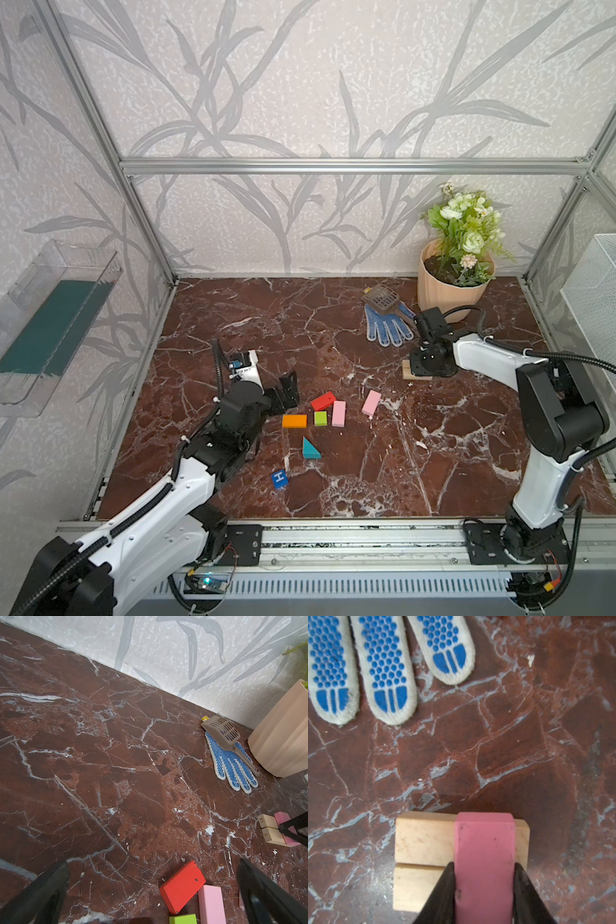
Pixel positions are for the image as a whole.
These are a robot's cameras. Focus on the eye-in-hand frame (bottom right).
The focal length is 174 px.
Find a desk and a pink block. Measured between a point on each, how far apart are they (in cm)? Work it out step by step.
Desk: at (588, 750), depth ~ 10.7 cm
Pink block: at (484, 842), depth ~ 8.2 cm
Offset across the image ~ 7.8 cm
Depth offset = 10.7 - 8.2 = 2.5 cm
Total distance = sqrt(offset across the image**2 + depth offset**2) = sqrt(7.8**2 + 2.5**2) = 8.2 cm
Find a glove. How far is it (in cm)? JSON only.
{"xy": [348, 664], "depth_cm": 10.2}
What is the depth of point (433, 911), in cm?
6.3
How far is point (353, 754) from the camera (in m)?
0.11
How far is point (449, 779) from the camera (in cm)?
11.0
